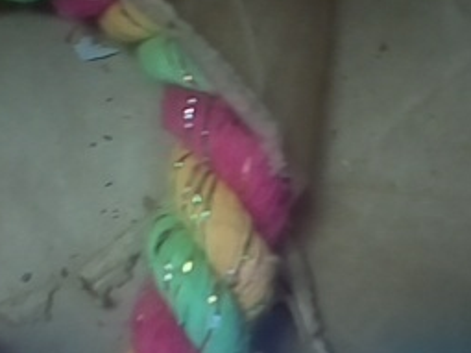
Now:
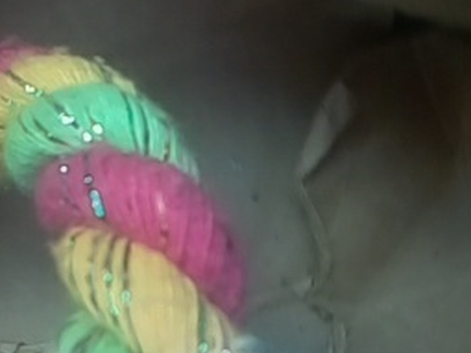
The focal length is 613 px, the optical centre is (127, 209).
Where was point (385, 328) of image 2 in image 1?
[361, 205]
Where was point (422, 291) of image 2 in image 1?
[401, 114]
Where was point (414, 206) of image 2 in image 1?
out of view
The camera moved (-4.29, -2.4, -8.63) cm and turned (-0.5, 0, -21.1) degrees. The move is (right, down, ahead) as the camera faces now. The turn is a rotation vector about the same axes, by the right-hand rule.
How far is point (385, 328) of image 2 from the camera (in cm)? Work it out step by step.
Same point in image 1: (361, 205)
Lens distortion: small
Corrected for the turn = (361, 205) rotated by (0.5, 0, 21.1) degrees = (348, 284)
Shift in y = 284 - 328 = -44 px
Pixels from centre = 284 - 209 = 75 px
Depth = (focal length * move down - pixels from centre * move ahead) / shift = (613 * (-2.4) - 75 * (-8.63)) / (-44) = (-1471.2 - (-647.25)) / (-44) = -823.95 / (-44) = 18.7 cm
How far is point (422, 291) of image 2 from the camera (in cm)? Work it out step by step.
Same point in image 1: (401, 114)
Lens distortion: too large to triangulate
Depth ~ 18.2 cm
